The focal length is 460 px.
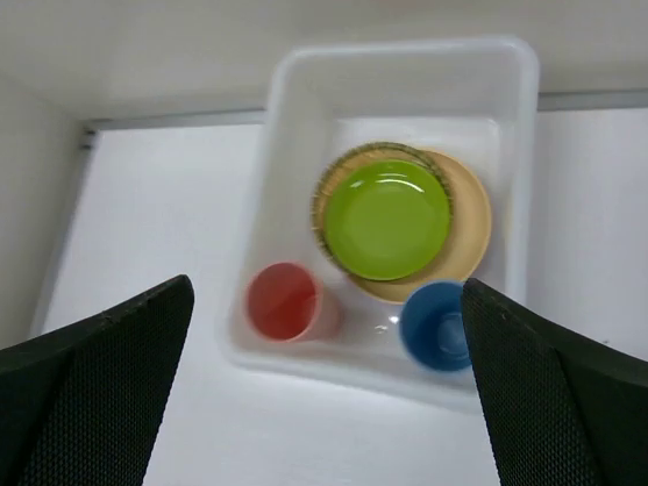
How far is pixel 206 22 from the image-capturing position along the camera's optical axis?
1.764 feet

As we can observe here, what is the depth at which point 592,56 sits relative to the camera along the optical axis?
1.627 ft

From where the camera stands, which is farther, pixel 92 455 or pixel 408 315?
pixel 408 315

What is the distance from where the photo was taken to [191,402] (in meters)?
0.630

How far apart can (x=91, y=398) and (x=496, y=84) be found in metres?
0.542

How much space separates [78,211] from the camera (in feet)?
2.611

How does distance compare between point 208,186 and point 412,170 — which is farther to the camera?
point 208,186

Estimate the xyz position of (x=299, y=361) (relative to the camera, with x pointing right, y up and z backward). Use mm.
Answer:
(-24, -119, -466)

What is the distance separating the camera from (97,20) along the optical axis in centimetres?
56.0

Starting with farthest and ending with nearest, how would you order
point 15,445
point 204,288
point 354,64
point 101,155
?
point 101,155 > point 204,288 > point 354,64 > point 15,445

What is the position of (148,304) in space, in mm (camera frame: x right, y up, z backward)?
(-45, -16, -119)

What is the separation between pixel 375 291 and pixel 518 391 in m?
0.448

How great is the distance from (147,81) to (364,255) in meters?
0.432

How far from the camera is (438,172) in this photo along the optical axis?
553 millimetres

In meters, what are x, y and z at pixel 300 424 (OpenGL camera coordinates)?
(-0.028, -0.225, -0.571)

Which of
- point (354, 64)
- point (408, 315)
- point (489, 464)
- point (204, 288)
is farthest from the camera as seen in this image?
point (204, 288)

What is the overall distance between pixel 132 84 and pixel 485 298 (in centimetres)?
72.6

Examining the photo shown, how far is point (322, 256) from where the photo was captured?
2.025ft

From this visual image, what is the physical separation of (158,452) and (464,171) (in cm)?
54.4

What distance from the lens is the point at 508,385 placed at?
4.12 inches

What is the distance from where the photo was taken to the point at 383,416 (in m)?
0.541

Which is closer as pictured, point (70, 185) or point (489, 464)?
point (489, 464)

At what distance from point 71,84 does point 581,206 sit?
76.7 cm
